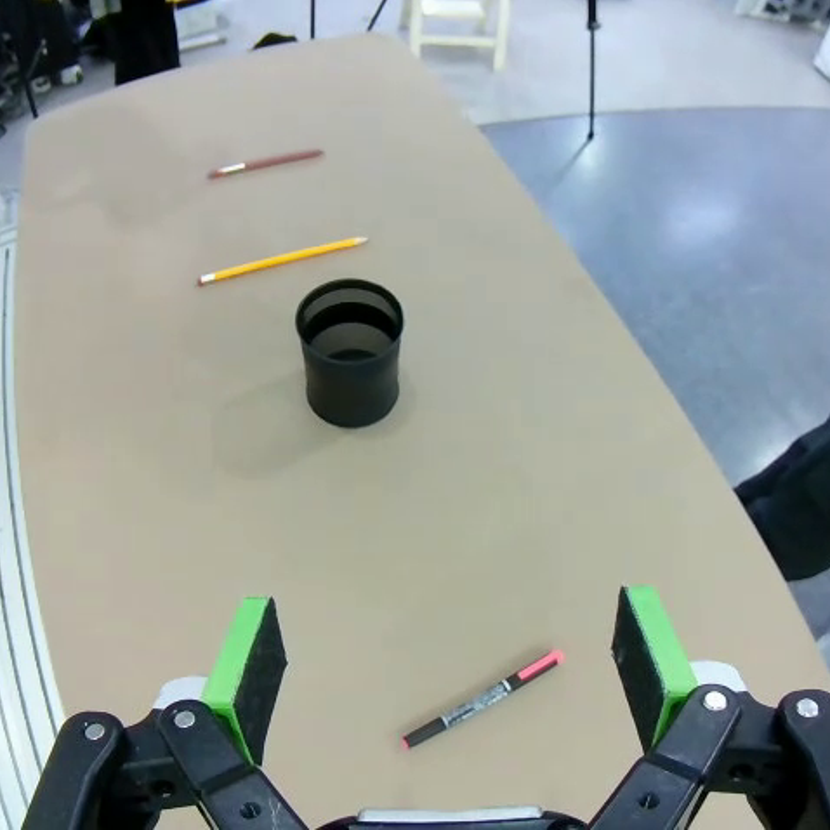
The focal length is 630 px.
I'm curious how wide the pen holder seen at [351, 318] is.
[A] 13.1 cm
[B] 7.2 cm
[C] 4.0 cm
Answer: B
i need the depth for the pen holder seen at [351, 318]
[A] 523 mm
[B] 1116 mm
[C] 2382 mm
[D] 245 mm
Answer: A
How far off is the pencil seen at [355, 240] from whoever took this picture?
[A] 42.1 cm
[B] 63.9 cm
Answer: B
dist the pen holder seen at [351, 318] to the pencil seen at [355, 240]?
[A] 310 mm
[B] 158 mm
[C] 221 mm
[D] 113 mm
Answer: B
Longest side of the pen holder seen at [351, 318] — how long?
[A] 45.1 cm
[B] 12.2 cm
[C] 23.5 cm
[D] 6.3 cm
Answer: B
